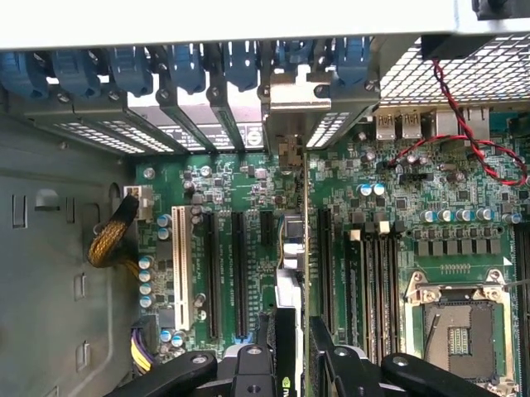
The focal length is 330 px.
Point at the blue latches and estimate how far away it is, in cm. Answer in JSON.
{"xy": [183, 70], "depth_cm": 11.6}
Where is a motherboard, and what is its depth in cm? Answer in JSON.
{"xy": [248, 185], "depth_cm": 23.8}
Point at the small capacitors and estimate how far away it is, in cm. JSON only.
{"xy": [147, 278], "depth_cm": 23.0}
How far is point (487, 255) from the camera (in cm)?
23.5
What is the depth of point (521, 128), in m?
0.233
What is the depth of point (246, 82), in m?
0.122
